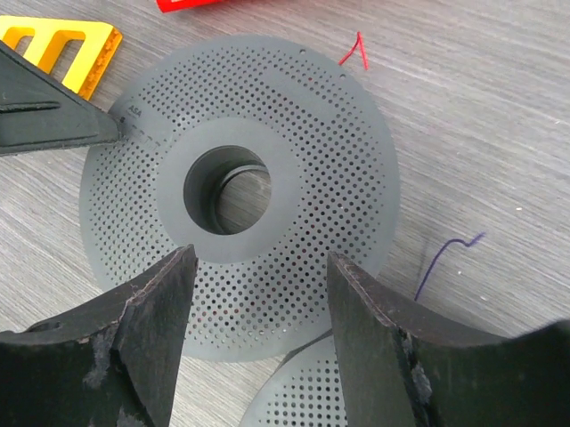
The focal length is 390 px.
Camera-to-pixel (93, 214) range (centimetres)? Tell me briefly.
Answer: Relative to the camera, pixel (93, 214) sits at a depth of 24.3 centimetres.
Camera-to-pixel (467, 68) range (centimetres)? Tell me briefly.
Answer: Relative to the camera, pixel (467, 68) sits at a depth of 28.2 centimetres.
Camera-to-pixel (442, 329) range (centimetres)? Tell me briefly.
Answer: Relative to the camera, pixel (442, 329) sits at a depth of 7.5 centimetres.
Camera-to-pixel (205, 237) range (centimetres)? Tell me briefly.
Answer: Relative to the camera, pixel (205, 237) sits at a depth of 22.8 centimetres.
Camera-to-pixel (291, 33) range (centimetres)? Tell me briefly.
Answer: Relative to the camera, pixel (291, 33) sits at a depth of 31.0 centimetres.
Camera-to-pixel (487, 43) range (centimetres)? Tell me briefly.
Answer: Relative to the camera, pixel (487, 43) sits at a depth of 28.2 centimetres.
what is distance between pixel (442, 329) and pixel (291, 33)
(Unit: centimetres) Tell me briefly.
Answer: From pixel (442, 329) to pixel (291, 33) it is 28.9 centimetres.
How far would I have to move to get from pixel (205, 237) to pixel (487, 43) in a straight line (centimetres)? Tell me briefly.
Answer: The estimated distance from pixel (487, 43) to pixel (205, 237) is 24.3 centimetres.
